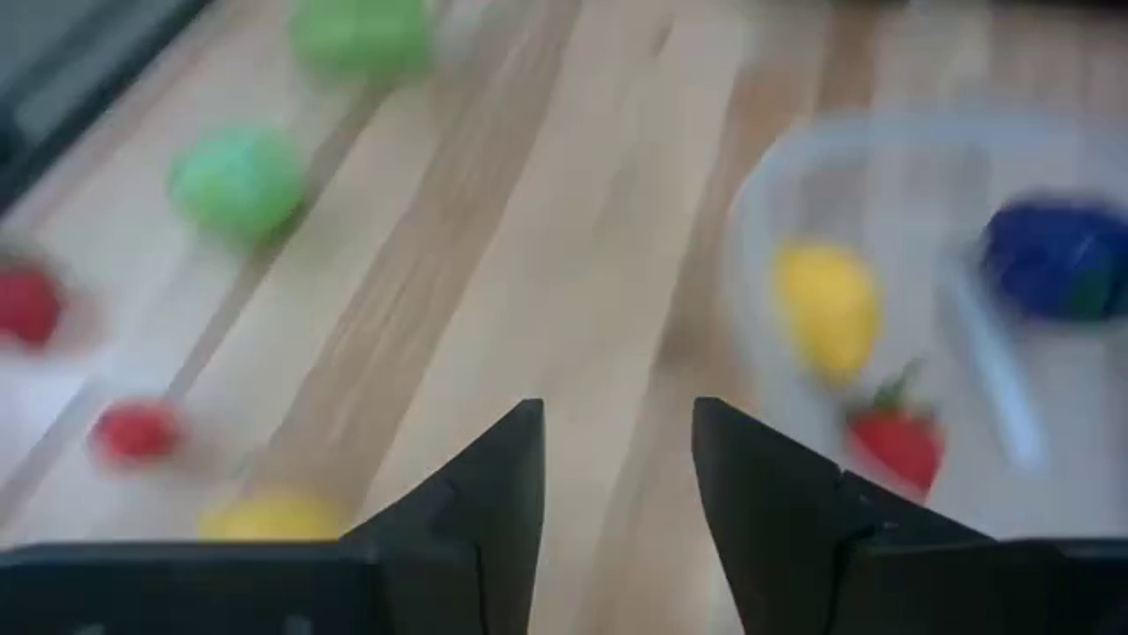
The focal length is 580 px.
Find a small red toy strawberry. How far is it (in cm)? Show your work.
Pixel: (134, 434)
Opposite edges: (135, 401), (135, 461)
Span in the image = 461 − 401 = 60 px
Actual span ≈ 2.2 cm
Distance = focal length × actual span / span in the image = 580 × 2.2 / 60 = 21.3 cm
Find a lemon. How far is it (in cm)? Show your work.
Pixel: (829, 291)
Opposite edges: (814, 242), (851, 380)
Span in the image = √((851 − 814)² + (380 − 242)²) = 143 px
Actual span ≈ 5.3 cm
Distance = focal length × actual span / span in the image = 580 × 5.3 / 143 = 21.5 cm
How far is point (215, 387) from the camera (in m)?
0.235
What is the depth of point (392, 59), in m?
0.303
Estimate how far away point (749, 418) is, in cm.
9.3
